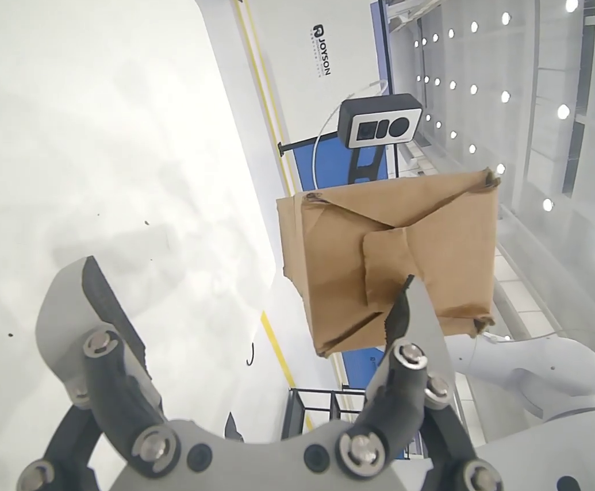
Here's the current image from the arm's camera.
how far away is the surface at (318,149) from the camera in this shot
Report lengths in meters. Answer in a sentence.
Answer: The camera is separated from the surface at (318,149) by 3.038 m.
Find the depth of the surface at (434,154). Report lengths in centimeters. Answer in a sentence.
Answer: Relative to the camera, the surface at (434,154) sits at a depth of 665.9 cm.
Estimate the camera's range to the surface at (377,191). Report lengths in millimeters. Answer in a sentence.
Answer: The z-distance from the camera to the surface at (377,191) is 128 mm.
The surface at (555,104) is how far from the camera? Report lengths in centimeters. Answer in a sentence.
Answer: The range from the camera to the surface at (555,104) is 437.1 cm.
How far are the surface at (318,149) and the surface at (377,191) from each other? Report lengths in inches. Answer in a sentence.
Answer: Taking depth into account, the surface at (318,149) and the surface at (377,191) are 121.3 in apart.
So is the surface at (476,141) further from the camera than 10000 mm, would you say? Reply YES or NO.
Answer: NO
